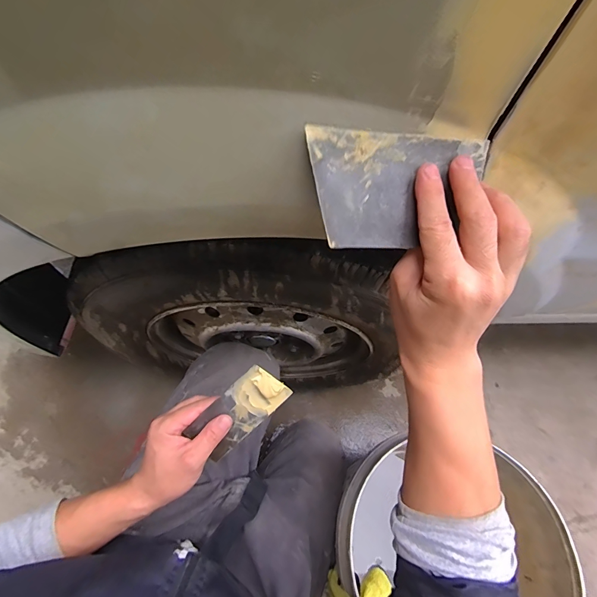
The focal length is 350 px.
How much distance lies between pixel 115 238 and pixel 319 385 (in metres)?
0.608

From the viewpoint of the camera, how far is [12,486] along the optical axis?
762 millimetres

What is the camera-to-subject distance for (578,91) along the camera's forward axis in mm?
205

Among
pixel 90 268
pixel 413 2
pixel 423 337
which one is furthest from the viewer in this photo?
pixel 90 268

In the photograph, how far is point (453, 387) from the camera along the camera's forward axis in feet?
0.849

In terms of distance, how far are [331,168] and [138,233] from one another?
0.519 feet

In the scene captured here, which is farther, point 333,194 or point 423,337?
point 423,337

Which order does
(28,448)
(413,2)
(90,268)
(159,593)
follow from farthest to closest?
(28,448) > (90,268) > (159,593) > (413,2)

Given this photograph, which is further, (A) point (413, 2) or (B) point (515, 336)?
(B) point (515, 336)

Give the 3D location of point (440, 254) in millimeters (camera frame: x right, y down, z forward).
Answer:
(89, -28, 221)

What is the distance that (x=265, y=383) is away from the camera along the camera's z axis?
0.389m

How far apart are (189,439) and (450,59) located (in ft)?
1.274

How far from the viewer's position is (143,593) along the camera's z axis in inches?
11.22

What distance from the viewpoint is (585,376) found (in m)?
0.956

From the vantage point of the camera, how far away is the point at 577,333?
105.8 cm

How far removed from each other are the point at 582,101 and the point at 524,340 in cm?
99.9

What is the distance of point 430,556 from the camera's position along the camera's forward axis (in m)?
0.259

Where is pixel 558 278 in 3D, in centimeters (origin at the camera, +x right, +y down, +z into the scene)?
(29.2, -2.2, 39.9)

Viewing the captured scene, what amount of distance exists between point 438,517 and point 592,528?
34.00 inches

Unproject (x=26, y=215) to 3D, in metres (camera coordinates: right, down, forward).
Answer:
(-0.198, -0.060, 0.258)

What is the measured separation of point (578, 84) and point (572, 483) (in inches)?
38.30

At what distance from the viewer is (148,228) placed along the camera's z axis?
0.889ft

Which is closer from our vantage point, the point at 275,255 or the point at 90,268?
the point at 275,255
